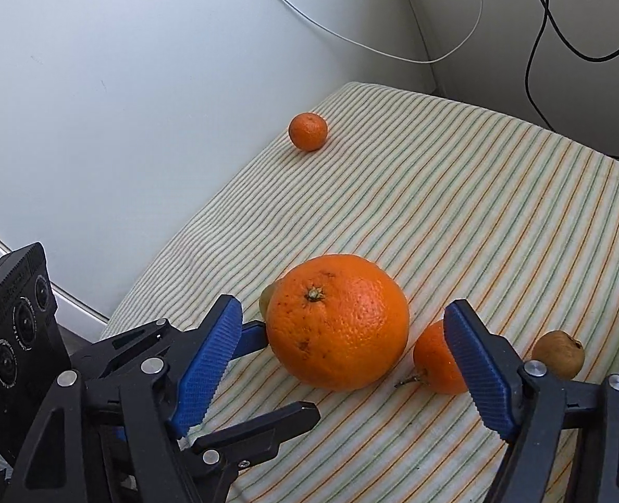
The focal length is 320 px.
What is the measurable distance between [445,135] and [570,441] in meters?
0.234

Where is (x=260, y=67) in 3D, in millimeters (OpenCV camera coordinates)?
(-58, -200, 310)

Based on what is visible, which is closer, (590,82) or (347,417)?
(347,417)

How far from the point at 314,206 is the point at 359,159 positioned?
2.26 inches

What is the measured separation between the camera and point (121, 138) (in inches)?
10.50

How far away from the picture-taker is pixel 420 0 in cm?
33.4

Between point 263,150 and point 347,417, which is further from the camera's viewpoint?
point 263,150

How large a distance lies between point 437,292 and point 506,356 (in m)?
0.100

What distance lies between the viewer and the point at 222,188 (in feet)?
1.138

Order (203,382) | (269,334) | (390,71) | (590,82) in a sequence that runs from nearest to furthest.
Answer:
1. (203,382)
2. (269,334)
3. (590,82)
4. (390,71)

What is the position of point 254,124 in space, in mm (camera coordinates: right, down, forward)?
(-65, -142, 342)

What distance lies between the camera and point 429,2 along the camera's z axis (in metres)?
0.325

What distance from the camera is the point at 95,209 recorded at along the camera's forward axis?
28.3 cm

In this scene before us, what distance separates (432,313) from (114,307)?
0.360 metres

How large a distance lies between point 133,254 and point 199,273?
11.6 centimetres

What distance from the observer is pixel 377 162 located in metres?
0.250

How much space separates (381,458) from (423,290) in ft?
0.321

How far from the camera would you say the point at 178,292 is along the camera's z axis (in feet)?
0.926

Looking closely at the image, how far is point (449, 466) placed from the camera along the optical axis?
117mm

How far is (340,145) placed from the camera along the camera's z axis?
28.8cm

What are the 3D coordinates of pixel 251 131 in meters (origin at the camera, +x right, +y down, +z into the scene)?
(-0.068, -0.135, 0.344)

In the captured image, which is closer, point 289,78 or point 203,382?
point 203,382

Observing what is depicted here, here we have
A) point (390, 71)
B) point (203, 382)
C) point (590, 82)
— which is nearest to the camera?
point (203, 382)
